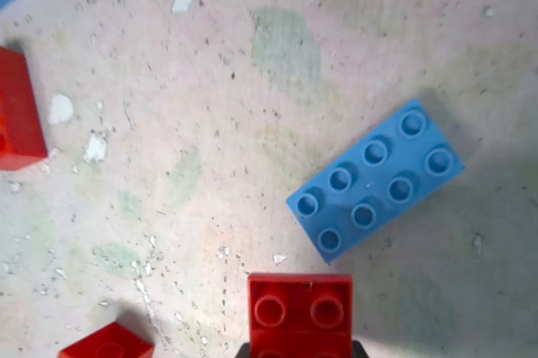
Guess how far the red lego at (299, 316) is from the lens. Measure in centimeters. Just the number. 7.5
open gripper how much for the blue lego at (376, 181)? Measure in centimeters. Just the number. 3.1
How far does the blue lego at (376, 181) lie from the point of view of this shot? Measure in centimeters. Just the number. 10.3
